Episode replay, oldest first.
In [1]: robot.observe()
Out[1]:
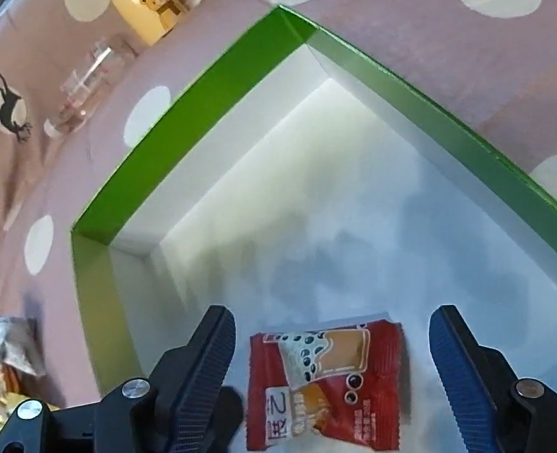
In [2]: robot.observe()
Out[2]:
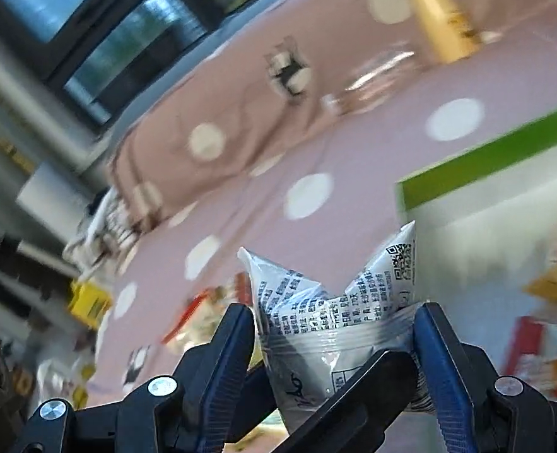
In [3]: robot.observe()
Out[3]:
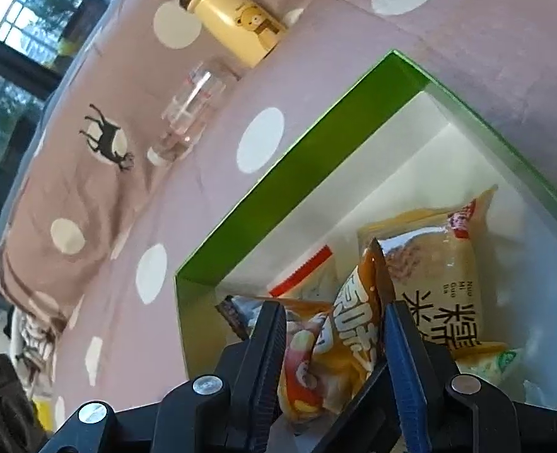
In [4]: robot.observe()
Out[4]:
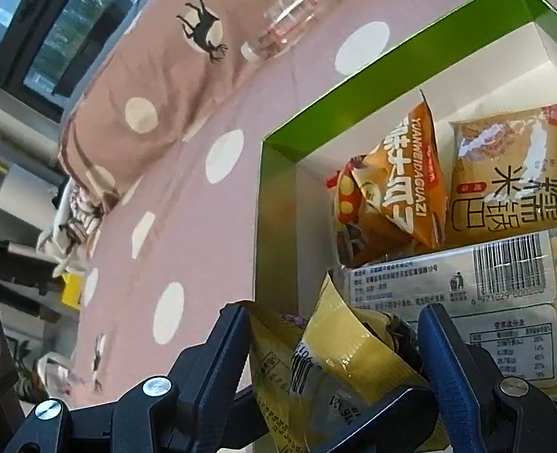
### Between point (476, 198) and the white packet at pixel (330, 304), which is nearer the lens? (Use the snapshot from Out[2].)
The white packet at pixel (330, 304).

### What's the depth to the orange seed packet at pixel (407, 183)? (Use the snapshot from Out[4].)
Approximately 168 millimetres.

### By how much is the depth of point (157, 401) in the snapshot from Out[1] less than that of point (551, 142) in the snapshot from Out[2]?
168 millimetres.

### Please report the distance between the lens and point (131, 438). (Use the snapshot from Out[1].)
Approximately 63 millimetres.

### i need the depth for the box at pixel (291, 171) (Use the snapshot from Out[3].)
Approximately 221 millimetres.

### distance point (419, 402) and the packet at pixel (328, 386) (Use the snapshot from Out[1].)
Approximately 43 millimetres.

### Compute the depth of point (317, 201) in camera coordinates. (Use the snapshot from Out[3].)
Approximately 240 millimetres.

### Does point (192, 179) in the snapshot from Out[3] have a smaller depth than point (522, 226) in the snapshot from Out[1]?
No.

